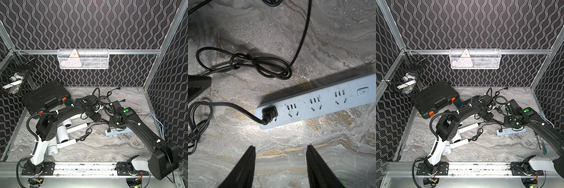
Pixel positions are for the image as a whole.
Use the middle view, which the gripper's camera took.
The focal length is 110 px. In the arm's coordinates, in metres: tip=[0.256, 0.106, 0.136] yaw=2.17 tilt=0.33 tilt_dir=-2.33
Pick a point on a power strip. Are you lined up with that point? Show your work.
Power strip: at (331, 101)
Spot straight below the gripper: (286, 113)
Gap right in the picture ≈ 0.079 m
Gap up in the picture ≈ 0.024 m
Picture right, in the arm's axes = (cos(yaw), sin(yaw)) = (cos(2.17), sin(2.17)) = (-0.564, 0.826)
Picture up, in the arm's axes = (-sin(yaw), cos(yaw)) = (-0.826, -0.564)
Move = gap right · picture right + gap up · picture up = 0.079 · (-0.564, 0.826) + 0.024 · (-0.826, -0.564) = (-0.064, 0.052) m
Goal = tip + move = (0.256, 0.106) + (-0.064, 0.052) = (0.192, 0.158) m
Length of the move = √((-0.064)² + 0.052²) = 0.082 m
Lined up (within 0.02 m)? 0.082 ≥ 0.02, so no
